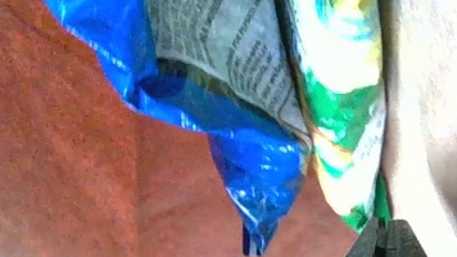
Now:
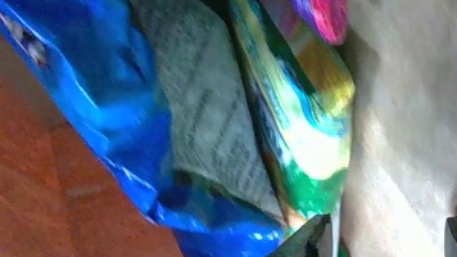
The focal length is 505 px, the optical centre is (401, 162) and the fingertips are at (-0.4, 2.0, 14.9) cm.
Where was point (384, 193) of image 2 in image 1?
[418, 125]
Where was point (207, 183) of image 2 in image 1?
[207, 79]
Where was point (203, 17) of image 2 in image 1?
out of view
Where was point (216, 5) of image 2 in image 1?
out of view
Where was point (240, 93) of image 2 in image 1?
out of view
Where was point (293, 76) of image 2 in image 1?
out of view
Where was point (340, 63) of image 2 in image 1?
out of view
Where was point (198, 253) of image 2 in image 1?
[225, 163]
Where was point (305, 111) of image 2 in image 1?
[317, 7]
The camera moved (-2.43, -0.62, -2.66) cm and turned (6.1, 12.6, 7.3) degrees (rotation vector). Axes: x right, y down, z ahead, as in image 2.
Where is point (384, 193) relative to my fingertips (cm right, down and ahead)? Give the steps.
Same point in image 1: (418, 125)
Lens distortion: small
Without the rotation = (418, 125) rotated by (-6.1, -12.6, -7.3) degrees = (305, 184)
Shift in x = 305 - 384 = -79 px
Pixels from centre = 305 - 401 = -96 px
Depth = (focal length * move right - pixels from centre * move ahead) / shift = (505 * (-2.43) - (-96) * (-2.66)) / (-79) = (-1227.15 - 255.36) / (-79) = -1482.51 / (-79) = 18.8 cm
Right of the camera = (x - centre x) * depth / focal length = (384 - 401) * 18.8 / 505 = -0.6 cm
Down from the camera = (y - centre y) * depth / focal length = (193 - 162) * 18.8 / 505 = 1.2 cm
Offset = (right, down, depth) - fingertips = (-0.6, 1.2, 18.8) - (-0.4, 2.0, 14.9) = (-0.2, -0.8, 3.9) cm
If I closed now, would that point be between the fingertips? no
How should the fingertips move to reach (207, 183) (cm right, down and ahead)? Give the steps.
Same point in image 1: (207, 79)
Lens distortion: small
Without the rotation = (207, 79) rotated by (-6.1, -12.6, -7.3) degrees = (61, 162)
Shift in x = 61 - 207 = -146 px
Pixels from centre = 61 - 401 = -340 px
Depth = (focal length * move right - pixels from centre * move ahead) / shift = (505 * (-2.43) - (-340) * (-2.66)) / (-146) = (-1227.15 - 904.4) / (-146) = -2131.55 / (-146) = 14.6 cm
Right of the camera = (x - centre x) * depth / focal length = (207 - 401) * 14.6 / 505 = -5.6 cm
Down from the camera = (y - centre y) * depth / focal length = (183 - 162) * 14.6 / 505 = 0.6 cm
Offset = (right, down, depth) - fingertips = (-5.6, 0.6, 14.6) - (-0.4, 2.0, 14.9) = (-5.2, -1.4, -0.3) cm
If I closed now, would that point be between the fingertips? no
